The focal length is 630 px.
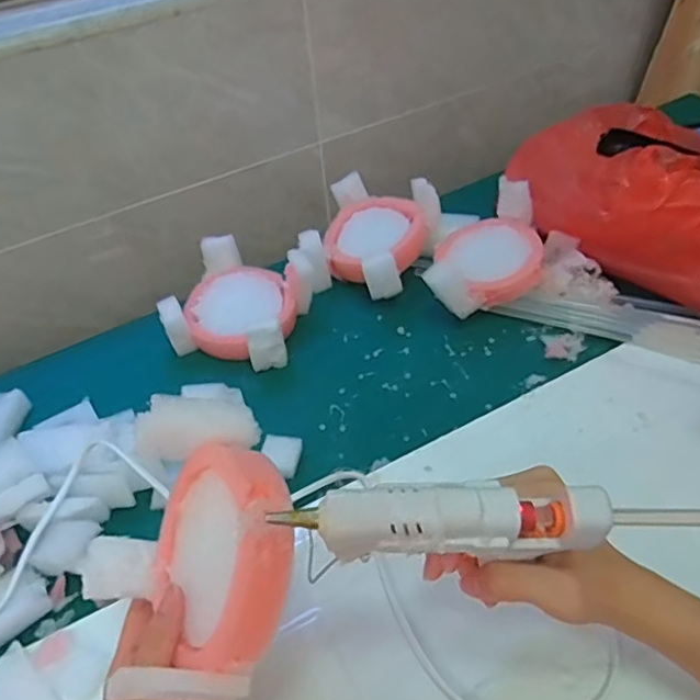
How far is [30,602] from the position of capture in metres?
0.407

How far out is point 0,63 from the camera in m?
0.543

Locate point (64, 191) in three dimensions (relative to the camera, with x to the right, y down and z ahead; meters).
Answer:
(-0.286, -0.159, 0.628)

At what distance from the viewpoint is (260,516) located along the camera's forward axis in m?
0.269

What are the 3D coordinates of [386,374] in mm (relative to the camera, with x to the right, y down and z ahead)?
(32, 21, 541)

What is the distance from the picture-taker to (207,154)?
0.688m

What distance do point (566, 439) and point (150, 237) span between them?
19.21 inches

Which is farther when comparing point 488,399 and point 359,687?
point 488,399

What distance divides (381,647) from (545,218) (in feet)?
1.351

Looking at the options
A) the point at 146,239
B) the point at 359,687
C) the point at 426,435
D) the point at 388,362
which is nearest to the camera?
the point at 359,687

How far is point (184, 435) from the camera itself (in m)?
0.313

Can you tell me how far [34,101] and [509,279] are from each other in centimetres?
46.0

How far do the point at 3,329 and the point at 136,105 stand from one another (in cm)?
28.5

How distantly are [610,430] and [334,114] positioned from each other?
1.570 ft

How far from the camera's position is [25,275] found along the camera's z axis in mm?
662

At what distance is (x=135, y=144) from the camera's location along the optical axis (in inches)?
25.07

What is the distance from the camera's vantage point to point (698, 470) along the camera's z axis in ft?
1.465

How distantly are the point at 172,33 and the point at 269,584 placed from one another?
53.9 cm

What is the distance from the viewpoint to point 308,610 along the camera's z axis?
40.0 cm

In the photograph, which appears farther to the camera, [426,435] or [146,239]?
[146,239]

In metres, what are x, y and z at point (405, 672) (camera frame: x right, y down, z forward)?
(0.032, 0.186, 0.367)

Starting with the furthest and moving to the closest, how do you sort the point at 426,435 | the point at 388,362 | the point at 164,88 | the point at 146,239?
1. the point at 146,239
2. the point at 164,88
3. the point at 388,362
4. the point at 426,435

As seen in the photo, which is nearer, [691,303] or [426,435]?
[426,435]
